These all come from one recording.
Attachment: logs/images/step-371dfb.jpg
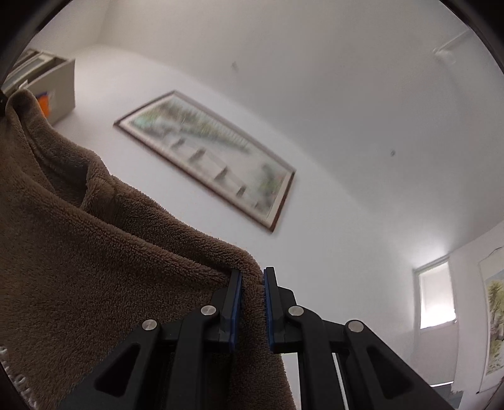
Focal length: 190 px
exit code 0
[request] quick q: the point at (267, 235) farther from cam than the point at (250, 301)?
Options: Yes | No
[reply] Yes
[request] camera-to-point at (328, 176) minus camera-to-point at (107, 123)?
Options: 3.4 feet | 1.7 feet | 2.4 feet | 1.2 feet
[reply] 3.4 feet
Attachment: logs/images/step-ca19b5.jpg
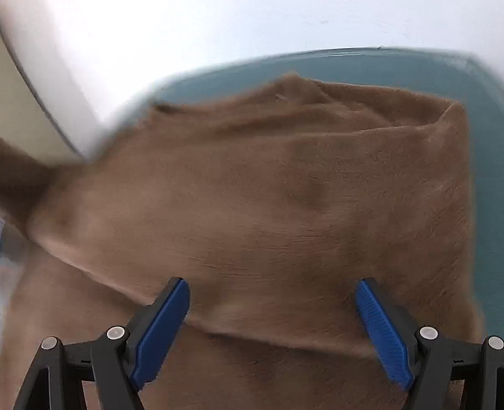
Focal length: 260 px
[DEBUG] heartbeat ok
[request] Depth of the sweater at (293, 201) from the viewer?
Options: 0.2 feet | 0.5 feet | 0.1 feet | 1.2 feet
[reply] 0.5 feet
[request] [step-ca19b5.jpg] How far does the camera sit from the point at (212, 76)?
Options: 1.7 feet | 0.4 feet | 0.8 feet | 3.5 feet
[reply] 1.7 feet
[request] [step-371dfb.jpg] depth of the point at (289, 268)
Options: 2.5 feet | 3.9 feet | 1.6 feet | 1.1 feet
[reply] 3.9 feet
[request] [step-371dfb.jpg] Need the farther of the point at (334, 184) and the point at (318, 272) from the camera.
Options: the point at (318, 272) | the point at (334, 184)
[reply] the point at (334, 184)
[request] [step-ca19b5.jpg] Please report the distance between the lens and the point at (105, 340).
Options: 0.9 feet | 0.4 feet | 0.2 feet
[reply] 0.2 feet
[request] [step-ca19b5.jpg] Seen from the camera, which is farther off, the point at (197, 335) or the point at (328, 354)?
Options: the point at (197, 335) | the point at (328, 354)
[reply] the point at (197, 335)
